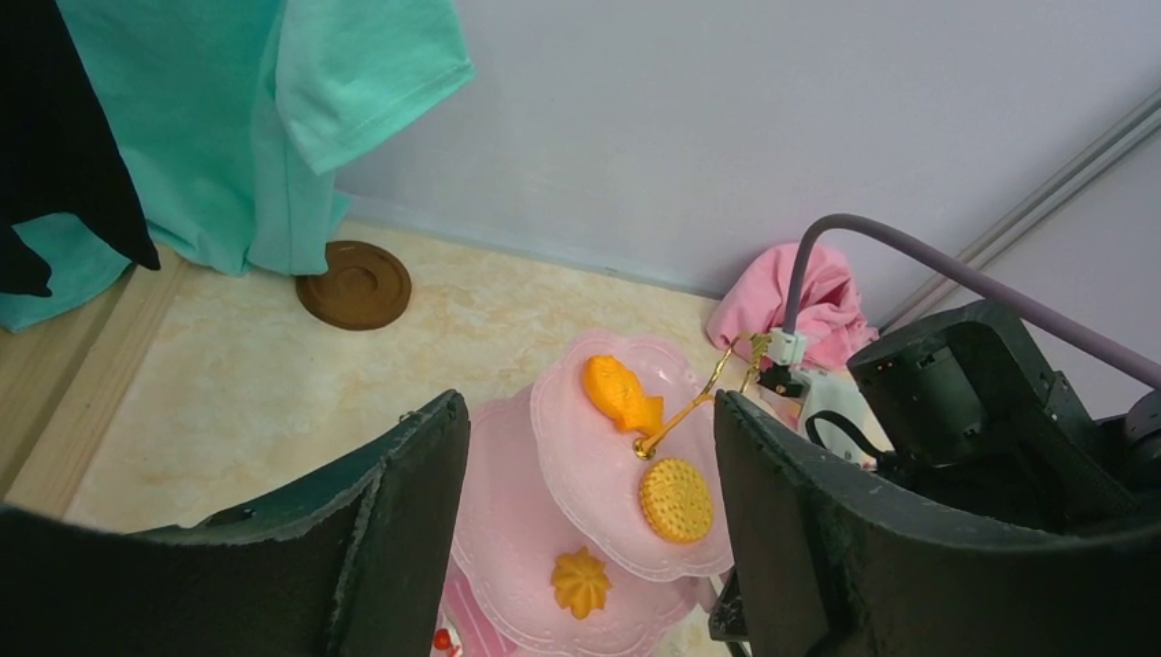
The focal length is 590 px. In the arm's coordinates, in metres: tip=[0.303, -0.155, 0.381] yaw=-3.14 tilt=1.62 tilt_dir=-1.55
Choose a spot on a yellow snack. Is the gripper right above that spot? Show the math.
Yellow snack: at (675, 492)
Spot straight below the gripper: below the image
Error right in the image ≈ 0.117 m
Error up in the image ≈ 0.073 m
Image right, in the arm's axes = (cos(yaw), sin(yaw)) = (cos(-3.14), sin(-3.14)) = (-1.000, -0.002)
Image up, in the arm's axes = (-sin(yaw), cos(yaw)) = (0.002, -1.000)
Move = error right * image right + error up * image up = 0.117 * (-1.000, -0.002) + 0.073 * (0.002, -1.000) = (-0.117, -0.073) m
New position = tip + move = (0.303, -0.155) + (-0.117, -0.073) = (0.186, -0.228) m
Length of the move = sqrt((-0.117)^2 + (-0.073)^2) = 0.138 m
Lined up (within 0.02 m)? 0.138 >= 0.02, so no
